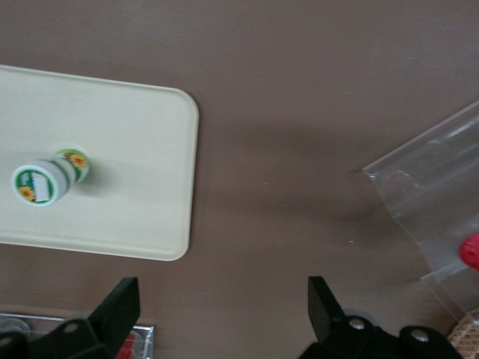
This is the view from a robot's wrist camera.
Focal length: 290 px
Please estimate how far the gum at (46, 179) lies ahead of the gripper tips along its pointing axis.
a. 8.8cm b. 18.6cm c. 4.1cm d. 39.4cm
b
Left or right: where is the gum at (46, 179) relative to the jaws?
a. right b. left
b
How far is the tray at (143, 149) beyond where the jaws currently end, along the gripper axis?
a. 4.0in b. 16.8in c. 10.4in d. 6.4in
c
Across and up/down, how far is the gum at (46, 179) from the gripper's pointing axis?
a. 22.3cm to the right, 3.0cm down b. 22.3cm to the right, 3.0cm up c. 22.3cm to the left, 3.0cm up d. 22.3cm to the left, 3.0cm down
c
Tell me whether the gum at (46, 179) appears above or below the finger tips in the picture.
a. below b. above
b
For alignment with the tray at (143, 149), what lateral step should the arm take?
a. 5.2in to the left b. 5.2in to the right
a
